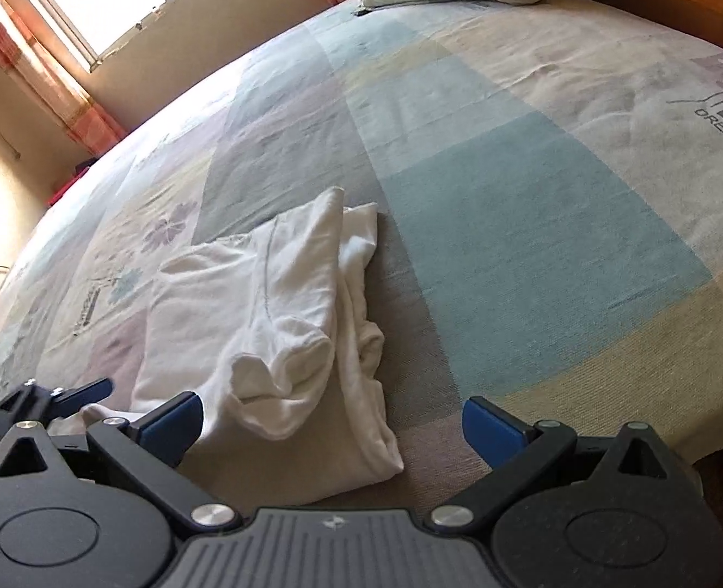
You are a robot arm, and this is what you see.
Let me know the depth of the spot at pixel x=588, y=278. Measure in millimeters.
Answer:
Maybe 215 mm.
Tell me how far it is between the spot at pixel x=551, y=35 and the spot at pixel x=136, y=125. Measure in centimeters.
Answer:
They're about 282.4 cm apart.
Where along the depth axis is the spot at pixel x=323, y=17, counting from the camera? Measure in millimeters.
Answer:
Estimated at 1207 mm.
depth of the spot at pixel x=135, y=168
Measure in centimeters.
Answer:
90.1 cm or so.
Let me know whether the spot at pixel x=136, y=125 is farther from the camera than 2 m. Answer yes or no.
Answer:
yes
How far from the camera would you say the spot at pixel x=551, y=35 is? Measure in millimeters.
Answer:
Approximately 425 mm.
